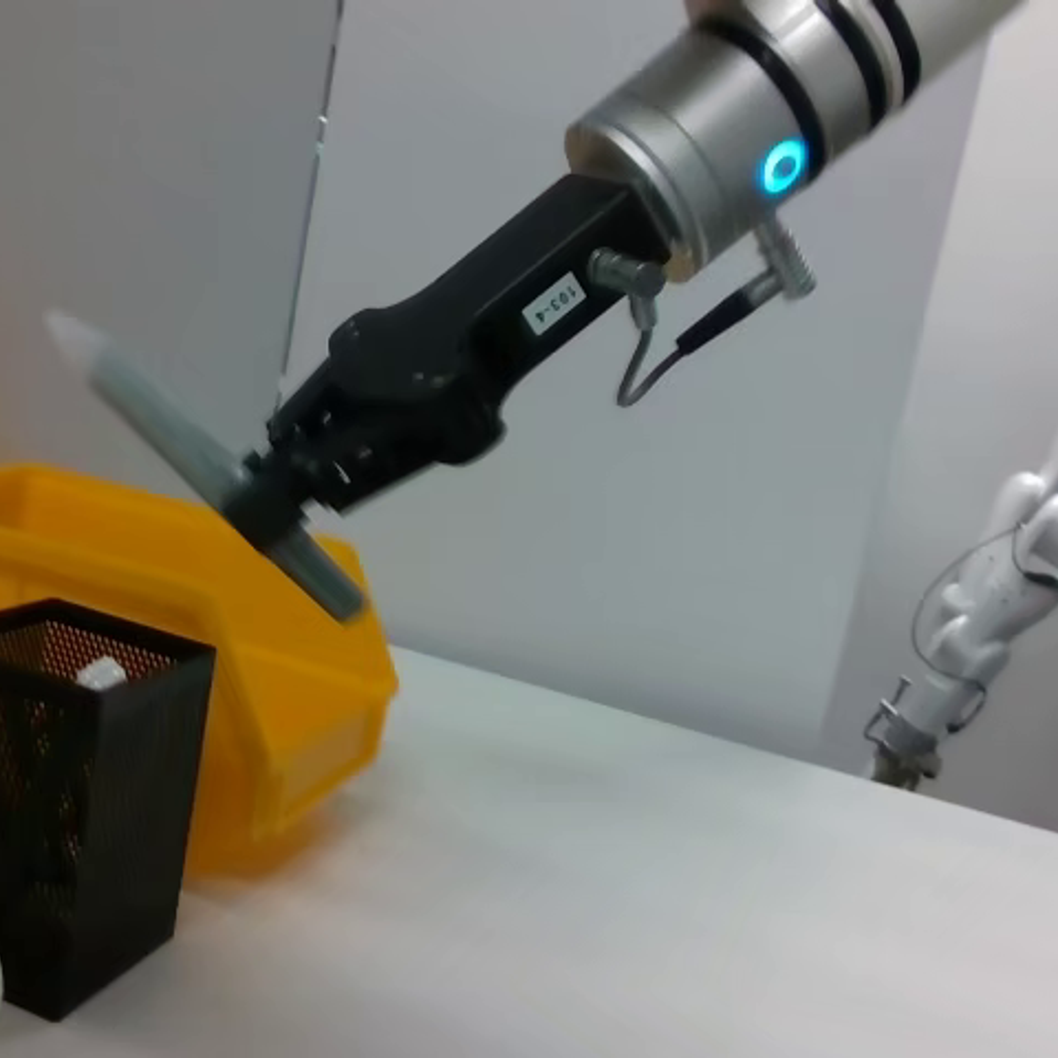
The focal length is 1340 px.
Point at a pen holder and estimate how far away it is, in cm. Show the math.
Location: (47, 823)
Edge pixels: (11, 1004), (73, 604)
Size in the image = √((73 - 11)² + (1004 - 604)²) = 405 px
Physical size ≈ 13.6 cm
Distance = focal length · physical size / size in the image = 1340 · 13.6 / 405 = 45.0 cm
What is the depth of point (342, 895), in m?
0.541
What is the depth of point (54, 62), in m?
0.633
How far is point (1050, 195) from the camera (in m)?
2.387
